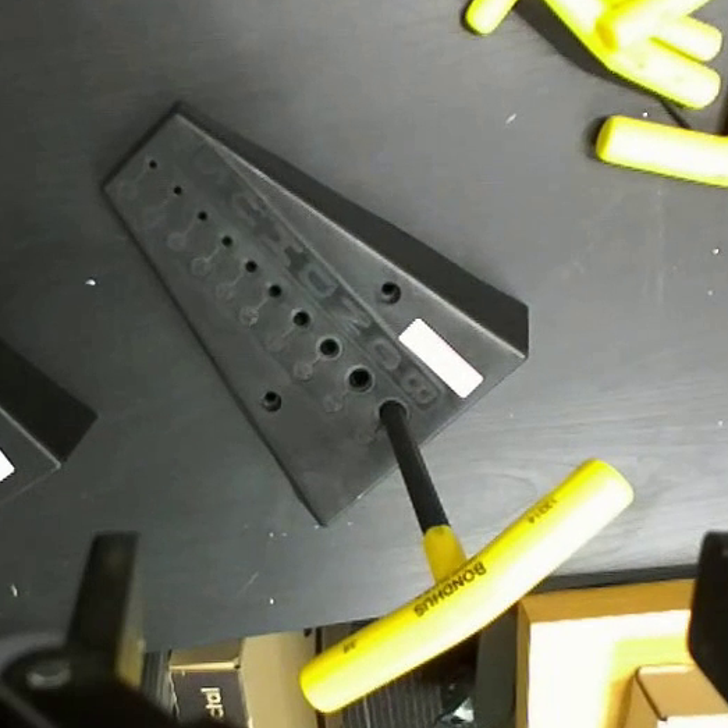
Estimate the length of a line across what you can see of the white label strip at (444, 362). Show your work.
Actual size ~ 4.4 cm
Edge pixels: (406, 327), (474, 389)
Size in the image = sqrt((474 - 406)**2 + (389 - 327)**2) = 92 px
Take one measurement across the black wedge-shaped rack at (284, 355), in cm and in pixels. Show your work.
Actual size ~ 19.3 cm
Edge pixels: (174, 110), (438, 434)
Size in the image = sqrt((438 - 174)**2 + (434 - 110)**2) = 418 px
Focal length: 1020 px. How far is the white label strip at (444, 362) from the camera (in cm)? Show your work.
Depth = focal length * actual size / size in the image = 1020 * 4.4 / 92 = 48.8 cm
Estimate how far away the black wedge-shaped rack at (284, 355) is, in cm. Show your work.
Depth = focal length * actual size / size in the image = 1020 * 19.3 / 418 = 47.1 cm
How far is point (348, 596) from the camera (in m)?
0.588
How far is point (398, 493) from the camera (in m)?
0.556
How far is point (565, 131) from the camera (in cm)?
47.3
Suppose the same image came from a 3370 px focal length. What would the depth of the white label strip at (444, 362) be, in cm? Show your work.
Depth = focal length * actual size / size in the image = 3370 * 4.4 / 92 = 161.2 cm
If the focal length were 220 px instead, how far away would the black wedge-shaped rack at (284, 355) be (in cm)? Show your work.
Depth = focal length * actual size / size in the image = 220 * 19.3 / 418 = 10.2 cm
